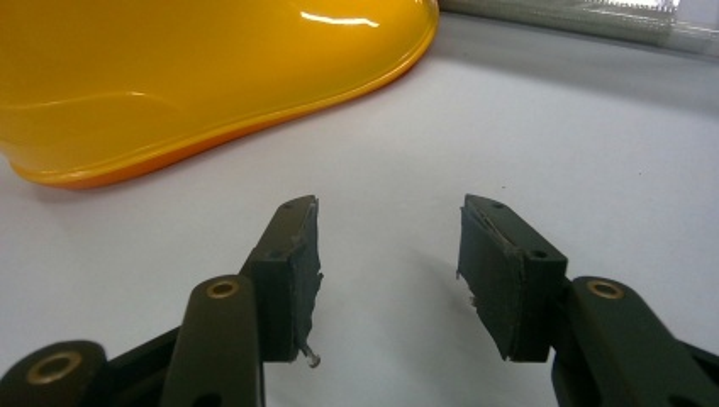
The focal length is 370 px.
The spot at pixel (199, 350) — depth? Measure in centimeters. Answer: 5.3 centimeters
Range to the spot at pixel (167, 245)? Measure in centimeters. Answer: 14.3 centimeters
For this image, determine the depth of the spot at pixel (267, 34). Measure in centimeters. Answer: 17.7 centimeters
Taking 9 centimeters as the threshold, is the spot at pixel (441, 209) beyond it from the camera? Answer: Yes
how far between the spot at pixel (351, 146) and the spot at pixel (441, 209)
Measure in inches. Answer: 1.9 inches
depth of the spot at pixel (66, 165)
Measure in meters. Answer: 0.153 meters
